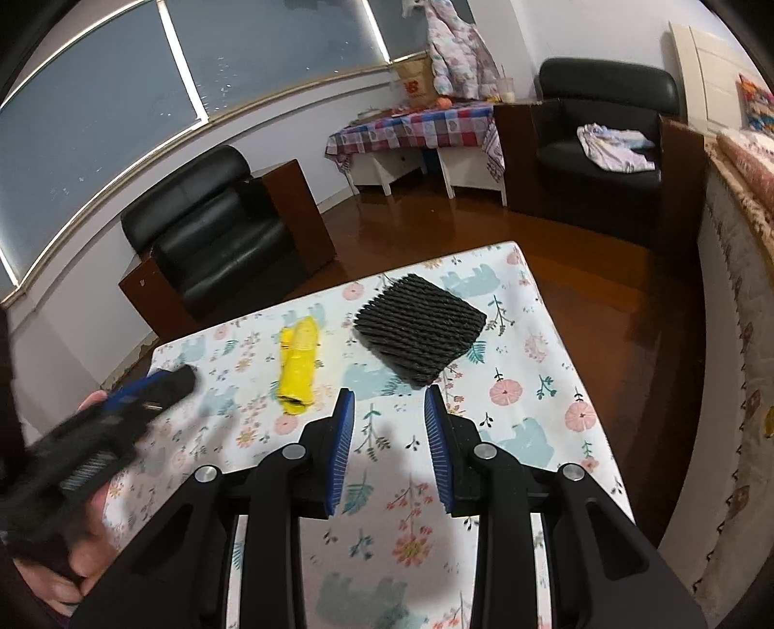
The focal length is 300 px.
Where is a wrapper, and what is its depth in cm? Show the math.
Position in the image: (298, 366)
Endpoints: (280, 364), (316, 366)
Size in pixels = √((316 − 280)² + (366 − 364)²) = 36 px
Physical size ≈ 3.1 cm
Depth = focal length × physical size / size in pixels = 300 × 3.1 / 36 = 25.8 cm
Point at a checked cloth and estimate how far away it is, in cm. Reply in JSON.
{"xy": [416, 128], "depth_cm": 137.0}
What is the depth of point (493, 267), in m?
0.28
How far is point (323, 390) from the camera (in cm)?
24.1
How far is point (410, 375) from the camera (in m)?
0.21
